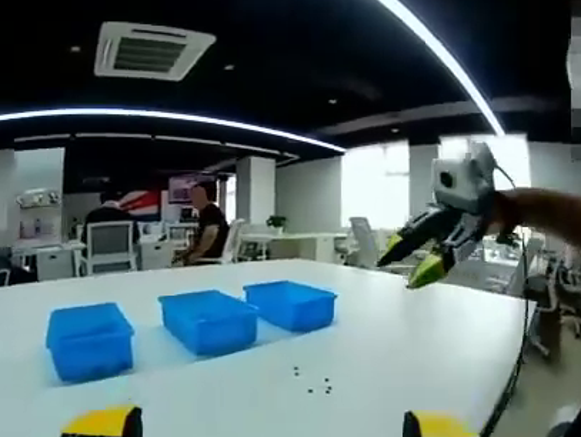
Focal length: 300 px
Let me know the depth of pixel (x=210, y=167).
~5.30 metres
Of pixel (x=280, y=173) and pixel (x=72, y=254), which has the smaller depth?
Pixel (x=72, y=254)
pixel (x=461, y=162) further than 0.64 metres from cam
No
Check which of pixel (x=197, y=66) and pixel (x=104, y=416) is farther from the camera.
Pixel (x=197, y=66)
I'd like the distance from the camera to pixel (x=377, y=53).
~2.58 metres
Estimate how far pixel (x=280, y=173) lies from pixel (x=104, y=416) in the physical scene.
~5.67 metres
